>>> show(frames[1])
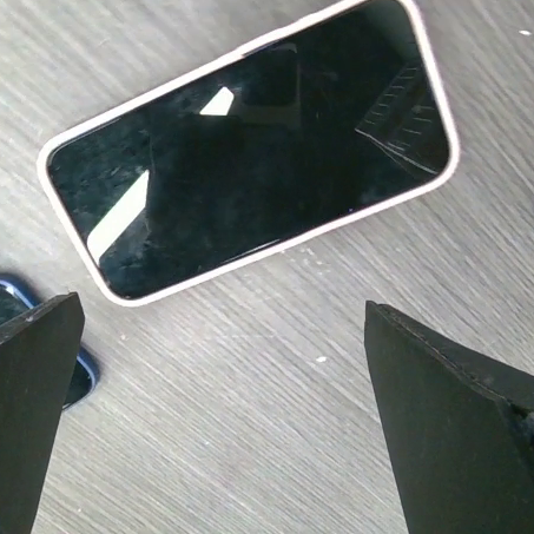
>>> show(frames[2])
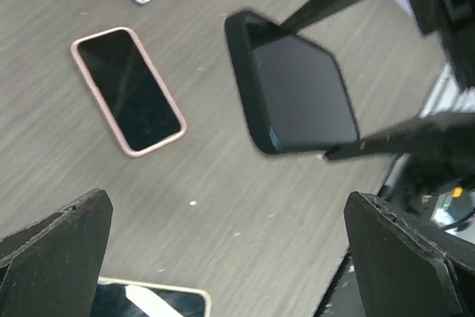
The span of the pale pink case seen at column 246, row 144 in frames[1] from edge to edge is 8 centimetres.
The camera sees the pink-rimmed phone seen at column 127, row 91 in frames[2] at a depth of 49 centimetres.
